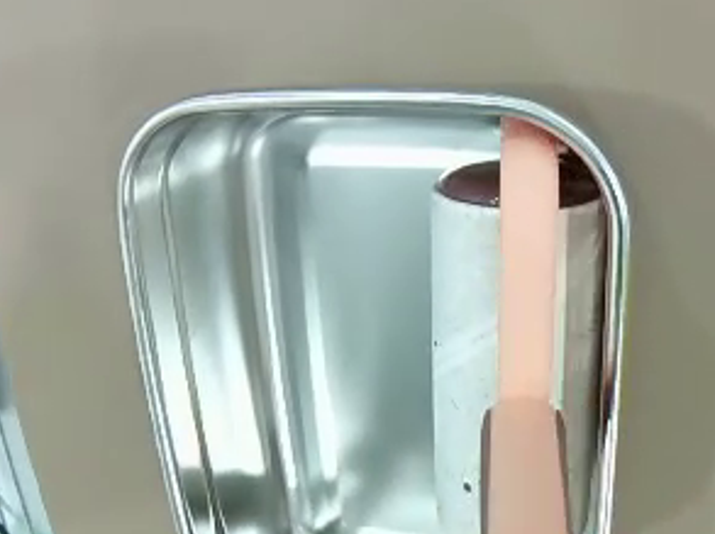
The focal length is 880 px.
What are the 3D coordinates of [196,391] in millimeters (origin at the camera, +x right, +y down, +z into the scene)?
(-48, 36, 259)

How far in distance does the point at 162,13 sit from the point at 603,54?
5.30 inches

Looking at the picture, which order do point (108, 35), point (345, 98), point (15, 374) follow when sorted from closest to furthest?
1. point (345, 98)
2. point (108, 35)
3. point (15, 374)

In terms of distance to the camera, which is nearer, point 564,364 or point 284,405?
point 564,364

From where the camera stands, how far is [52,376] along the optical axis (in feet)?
1.10

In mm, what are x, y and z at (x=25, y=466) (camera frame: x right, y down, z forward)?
(-236, 132, 585)

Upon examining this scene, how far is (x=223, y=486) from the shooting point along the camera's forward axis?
27.3cm

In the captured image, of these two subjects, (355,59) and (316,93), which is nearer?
(316,93)

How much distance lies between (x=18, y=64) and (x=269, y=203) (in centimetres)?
11.1

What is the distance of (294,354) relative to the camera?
0.28m

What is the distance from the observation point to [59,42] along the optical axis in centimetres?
28.6

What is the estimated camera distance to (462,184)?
0.21 meters

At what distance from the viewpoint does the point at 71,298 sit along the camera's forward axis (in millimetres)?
318

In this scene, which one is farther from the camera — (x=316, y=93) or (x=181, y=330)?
(x=181, y=330)

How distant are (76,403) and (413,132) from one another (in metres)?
0.18

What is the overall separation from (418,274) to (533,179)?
0.08 meters

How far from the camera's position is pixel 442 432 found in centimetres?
22.8

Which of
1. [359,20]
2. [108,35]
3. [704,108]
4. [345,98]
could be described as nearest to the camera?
[345,98]

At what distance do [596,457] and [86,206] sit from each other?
19.1 centimetres

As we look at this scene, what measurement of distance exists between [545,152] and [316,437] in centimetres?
14.6

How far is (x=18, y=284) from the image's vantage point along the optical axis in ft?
1.07

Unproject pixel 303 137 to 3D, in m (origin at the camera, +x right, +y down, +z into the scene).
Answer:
(-0.016, -0.038, 0.259)

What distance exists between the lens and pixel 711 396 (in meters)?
0.24
